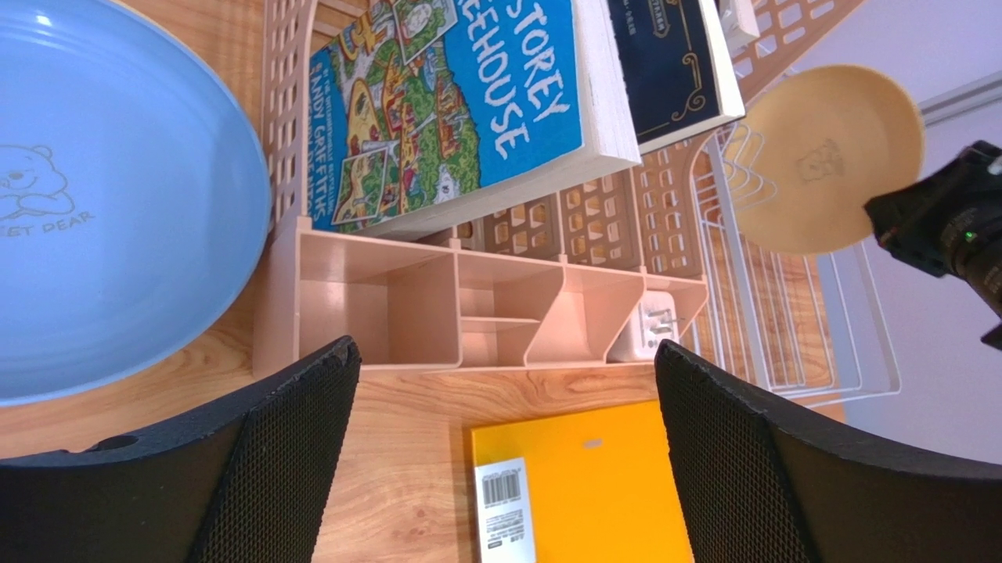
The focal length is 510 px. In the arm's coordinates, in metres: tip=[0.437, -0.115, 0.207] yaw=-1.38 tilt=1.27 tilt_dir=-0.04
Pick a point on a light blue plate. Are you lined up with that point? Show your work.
Light blue plate: at (106, 211)
Going straight down, the gripper lands at: (318, 399)
Gap right in the image ≈ -0.116 m
Gap up in the image ≈ 0.081 m
Image right, in the arm's axes = (cos(yaw), sin(yaw)) = (cos(-1.38), sin(-1.38)) = (0.190, -0.982)
Image up, in the arm's axes = (-sin(yaw), cos(yaw)) = (0.982, 0.190)
Move = gap right × image right + gap up × image up = -0.116 × (0.190, -0.982) + 0.081 × (0.982, 0.190) = (0.058, 0.129) m
New position = tip + move = (0.437, -0.115) + (0.058, 0.129) = (0.495, 0.014) m
Length of the move = √(0.058² + 0.129²) = 0.141 m
Lined up (within 0.02 m)? 0.141 ≥ 0.02, so no
